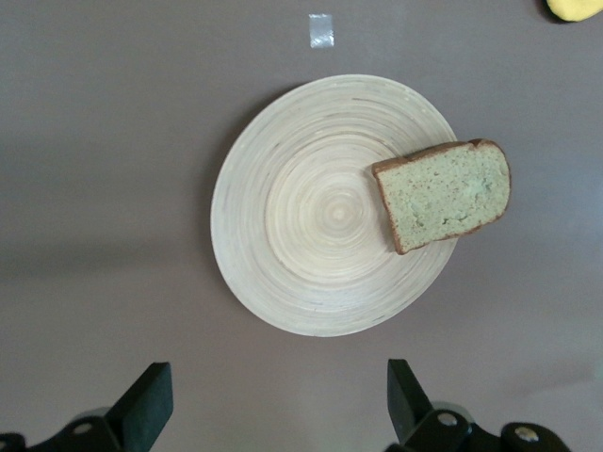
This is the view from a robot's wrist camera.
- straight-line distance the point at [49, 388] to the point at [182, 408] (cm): 15.2
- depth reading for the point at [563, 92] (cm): 47.4
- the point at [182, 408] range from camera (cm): 46.9
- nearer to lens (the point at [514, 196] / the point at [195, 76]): point at [195, 76]
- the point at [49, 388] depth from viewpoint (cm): 40.7
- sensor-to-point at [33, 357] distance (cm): 39.1
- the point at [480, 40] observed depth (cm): 41.6
